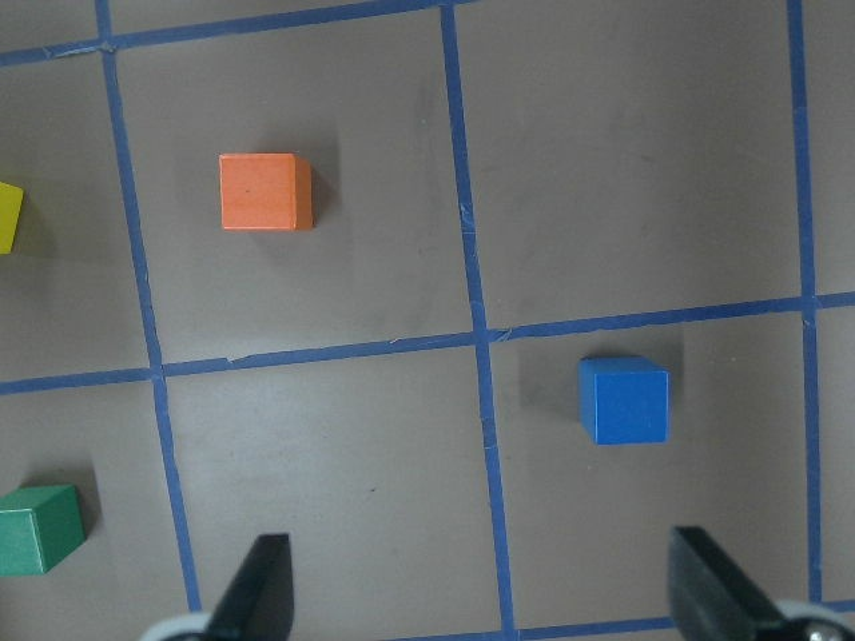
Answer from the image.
Query: In camera terms, the target is the blue block at x=621, y=390: what left/right, up/down and forward/back move should the yellow block at x=10, y=194 make to get there? I need it in millimetres. No need to be exact. Positive means right and up and forward.
Result: 424, -136, -29
Query: Is the straight-line distance between the gripper's fingertips and the green block at x=40, y=517 at most 560 millimeters? Write 1 for yes and 0 for no.
Result: 1
